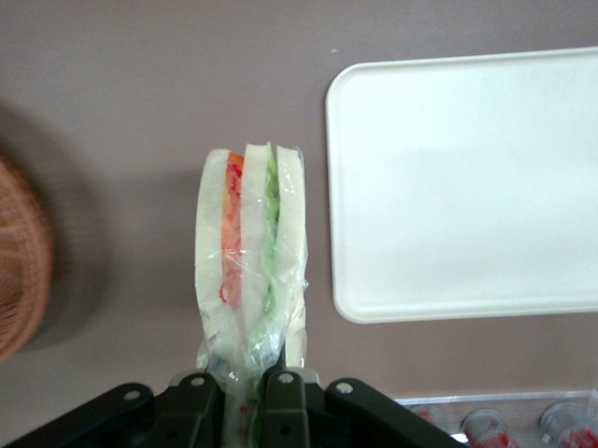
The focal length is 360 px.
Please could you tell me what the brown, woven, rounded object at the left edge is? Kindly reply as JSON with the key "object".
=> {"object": "basket"}
quick q: pixel [277, 19] farther from cam than the sandwich at [251, 271]?
=> yes
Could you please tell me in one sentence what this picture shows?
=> A black robotic gripper is at a sandwich in clear wrapping, above a plain greyish surface with a white tray to the right.
How long would a straight line from pixel [480, 149] to pixel [139, 374] be?
=> 46.5 centimetres
Estimate the camera's range to pixel [350, 189].
=> 37.1 centimetres
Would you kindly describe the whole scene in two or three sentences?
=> A sandwich in clear plastic wrap stands out near the middle of the view, with the black jaws of a gripper at its lower end. To the right is an empty white tray with rounded corners, and part of a brown woven basket shows at the left edge. At the bottom right, a clear container holds a few items with clear and red parts, and everything is seen against a plain greyish-brown surface.
Please identify which of pixel [138, 333] and pixel [219, 408] is nearest the camera.
=> pixel [219, 408]
